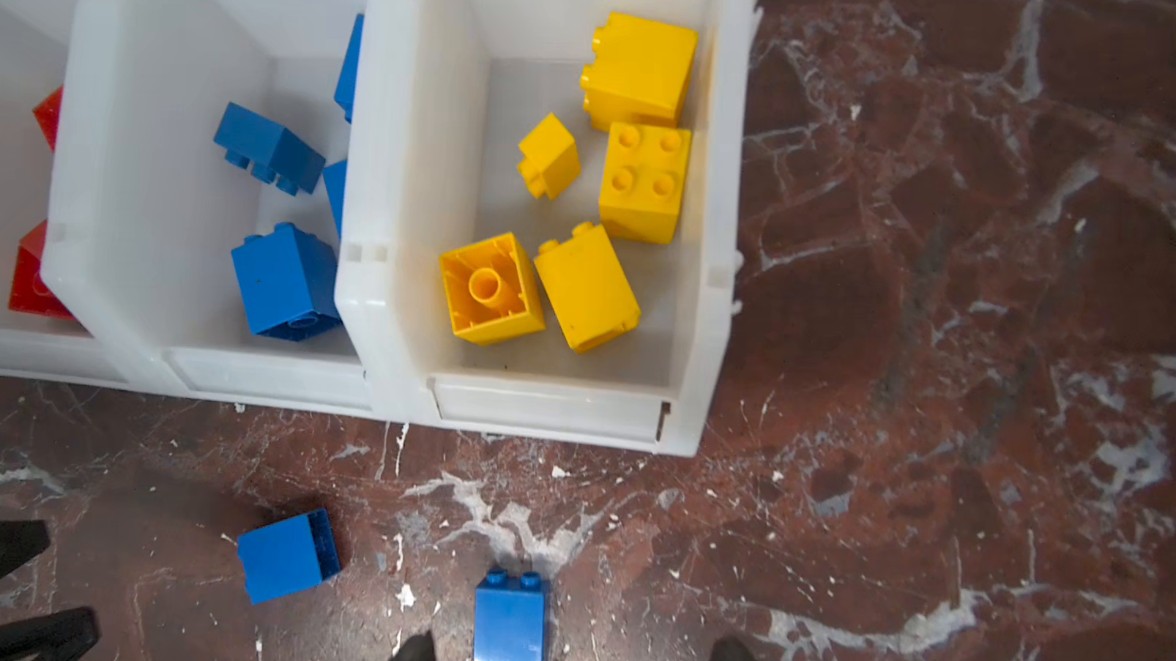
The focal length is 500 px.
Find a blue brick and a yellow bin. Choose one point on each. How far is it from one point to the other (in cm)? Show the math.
Blue brick: at (287, 557), depth ≈ 23.5 cm
Yellow bin: at (551, 406), depth ≈ 19.4 cm
Difference across the image ≈ 14.4 cm
Depth difference = 23.5 - 19.4 = 4.1 cm
Distance = sqrt(difference across the image^2 + depth difference^2) = sqrt(14.4^2 + 4.1^2) = 15.0 cm
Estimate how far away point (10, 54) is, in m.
0.249
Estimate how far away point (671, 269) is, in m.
0.231
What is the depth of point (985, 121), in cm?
21.7
